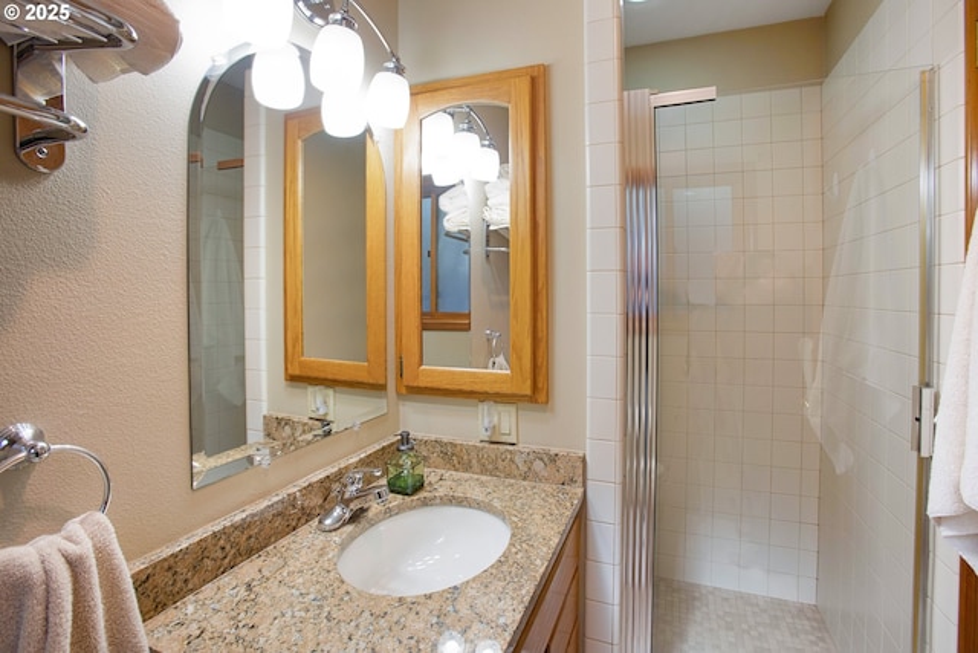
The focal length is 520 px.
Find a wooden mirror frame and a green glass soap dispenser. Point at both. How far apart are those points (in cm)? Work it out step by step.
Wooden mirror frame: at (520, 239), depth ≈ 122.0 cm
Green glass soap dispenser: at (405, 468), depth ≈ 117.6 cm
Gap in the image plane ≈ 59.2 cm
Depth gap = 122.0 − 117.6 = 4.4 cm
Total distance = √(gap in the image plane² + depth gap²) = √(59.2² + 4.4²) = 59.4 cm
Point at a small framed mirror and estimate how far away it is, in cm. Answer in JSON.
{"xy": [476, 237], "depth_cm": 127.5}
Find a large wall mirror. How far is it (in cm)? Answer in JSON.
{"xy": [260, 268], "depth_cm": 98.6}
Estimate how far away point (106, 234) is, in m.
0.752
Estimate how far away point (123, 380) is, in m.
0.772
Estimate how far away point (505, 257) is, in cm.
124.4
